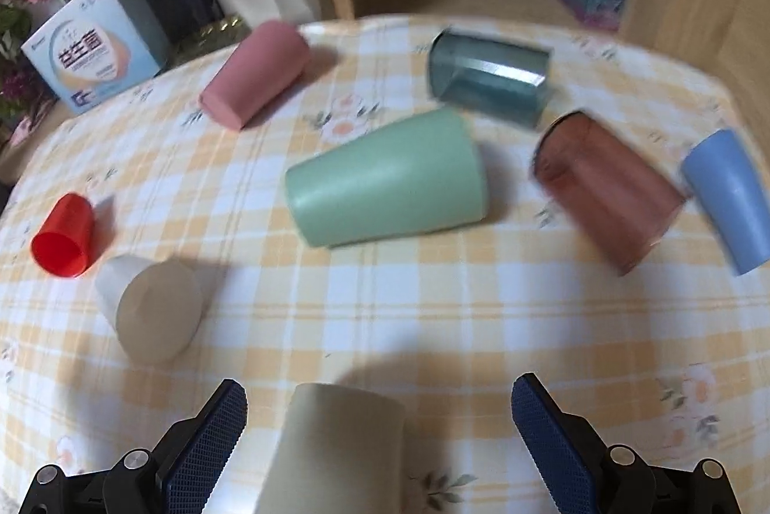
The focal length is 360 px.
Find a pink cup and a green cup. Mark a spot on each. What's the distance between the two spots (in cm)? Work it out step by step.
Pink cup: at (272, 57), depth ≈ 26.6 cm
Green cup: at (411, 175), depth ≈ 17.6 cm
Gap in the image plane ≈ 18.8 cm
Depth gap = 26.6 − 17.6 = 9.0 cm
Straight-line distance = √(gap in the image plane² + depth gap²) = √(18.8² + 9.0²) = 20.8 cm
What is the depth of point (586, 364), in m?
0.179
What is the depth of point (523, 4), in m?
0.406
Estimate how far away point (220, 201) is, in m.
0.264
